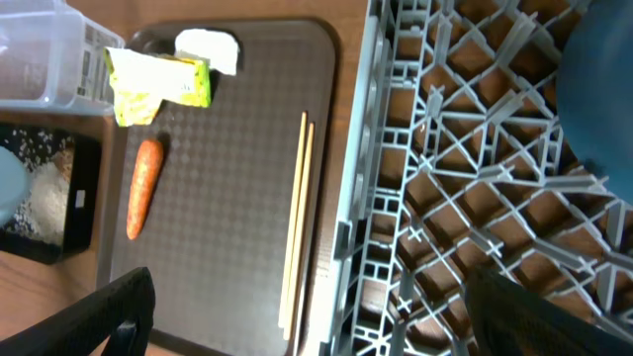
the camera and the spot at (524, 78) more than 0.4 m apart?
No
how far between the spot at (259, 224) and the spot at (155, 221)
0.152 m
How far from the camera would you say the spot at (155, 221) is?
0.419 m
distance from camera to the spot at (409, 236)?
0.307 m
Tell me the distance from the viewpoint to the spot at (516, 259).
0.282 m
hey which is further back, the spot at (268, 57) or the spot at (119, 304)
The spot at (268, 57)
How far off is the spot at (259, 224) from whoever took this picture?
0.373 m
